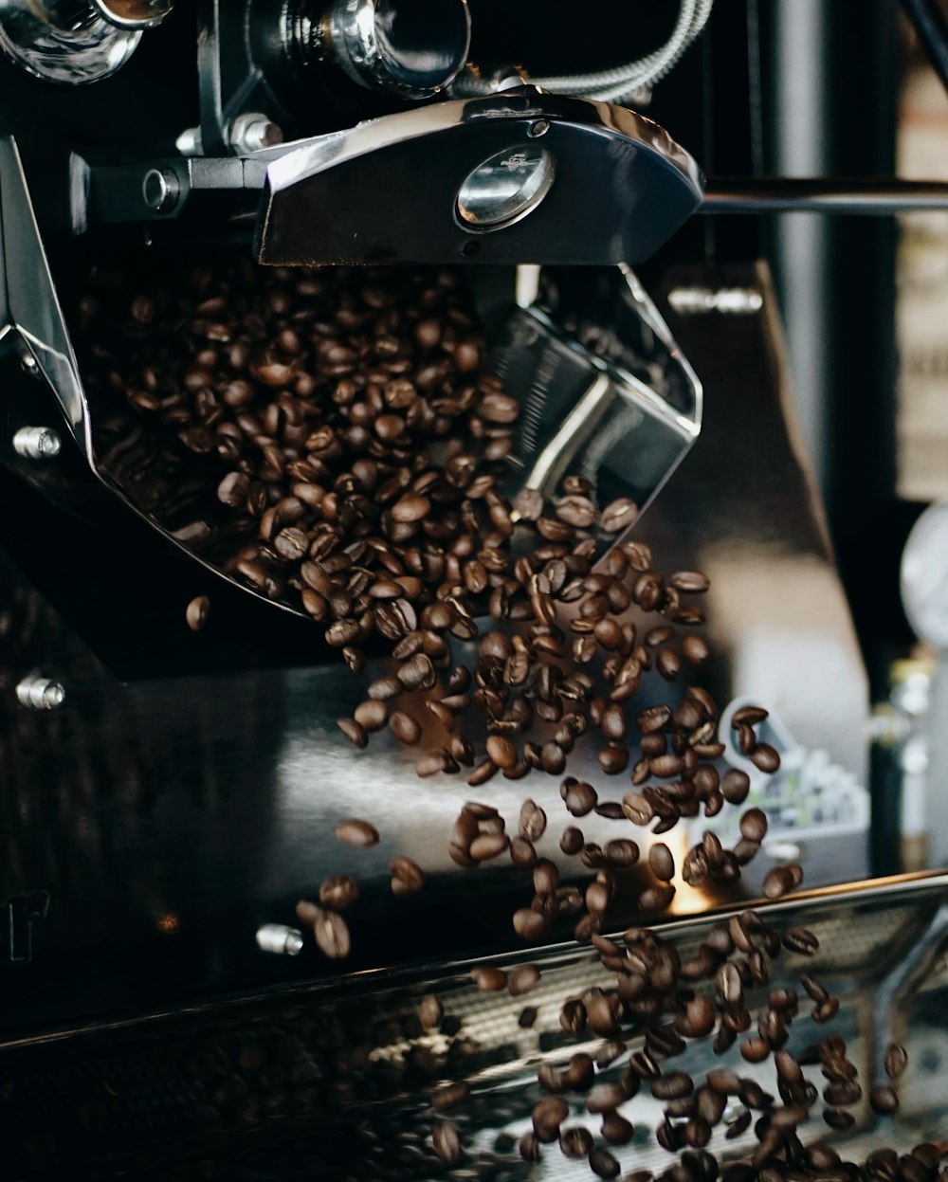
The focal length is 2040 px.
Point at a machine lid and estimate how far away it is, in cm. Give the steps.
Position in the image: (479, 186)
Edge pixels: (263, 200), (699, 172)
Apparent size = sqrt((699 - 263)^2 + (200 - 172)^2) = 437 px
True size: about 11.5 cm
Distance from the camera = focal length * true size / apparent size = 2040 * 11.5 / 437 = 53.7 cm
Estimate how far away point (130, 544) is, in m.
0.558
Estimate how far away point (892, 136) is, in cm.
71.7
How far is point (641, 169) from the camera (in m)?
0.554
